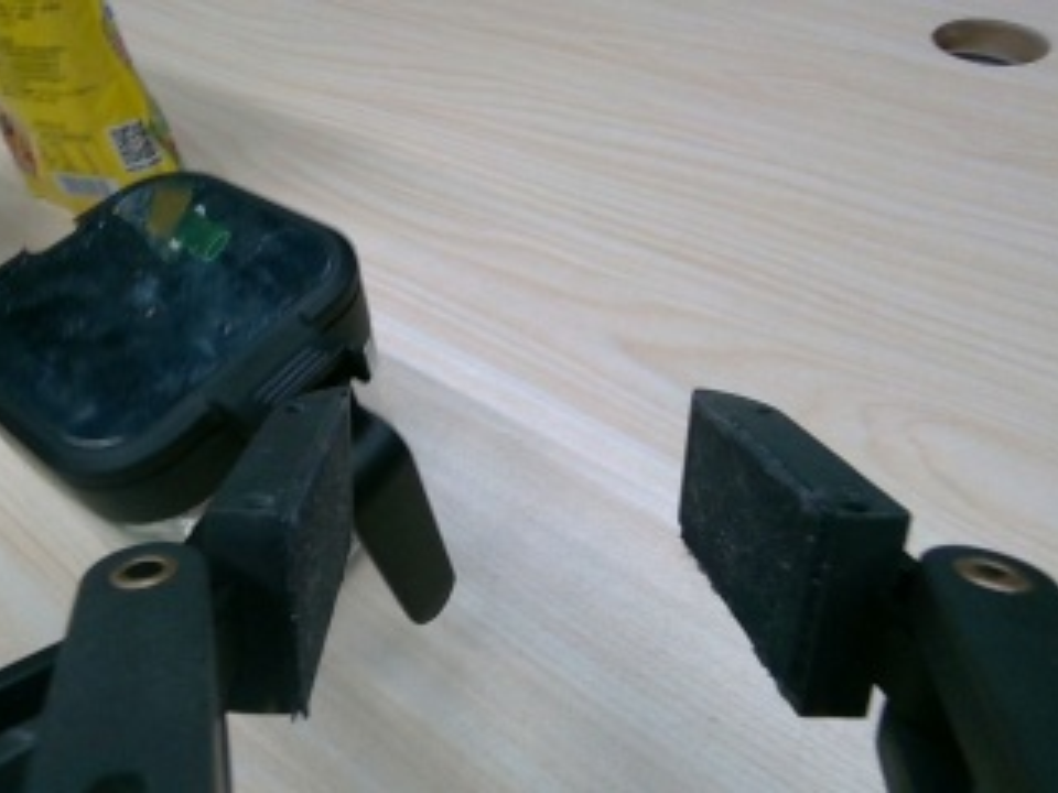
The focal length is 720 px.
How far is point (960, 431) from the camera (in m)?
0.21
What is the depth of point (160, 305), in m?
0.14
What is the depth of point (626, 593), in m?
0.19
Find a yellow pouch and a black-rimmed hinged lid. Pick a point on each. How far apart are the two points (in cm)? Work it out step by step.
Yellow pouch: at (84, 127), depth ≈ 27.4 cm
Black-rimmed hinged lid: at (127, 345), depth ≈ 13.7 cm
Offset across the image ≈ 12.3 cm
Depth offset = 27.4 - 13.7 = 13.7 cm
Straight-line distance = √(offset across the image² + depth offset²) = √(12.3² + 13.7²) = 18.4 cm
